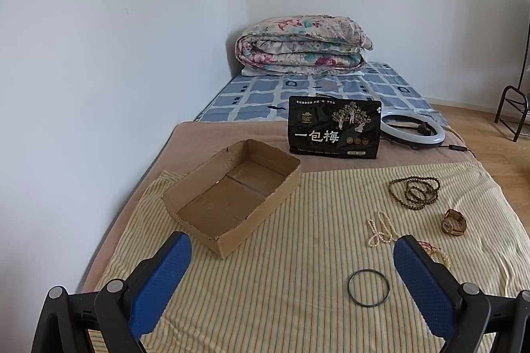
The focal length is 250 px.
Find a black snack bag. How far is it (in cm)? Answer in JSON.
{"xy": [325, 126], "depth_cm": 61.0}
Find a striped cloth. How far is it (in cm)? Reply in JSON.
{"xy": [268, 317], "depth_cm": 31.2}
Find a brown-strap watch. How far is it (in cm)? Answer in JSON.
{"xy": [453, 224], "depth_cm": 42.4}
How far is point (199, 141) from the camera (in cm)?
70.7
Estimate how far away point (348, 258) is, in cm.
39.0
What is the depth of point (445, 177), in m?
0.54
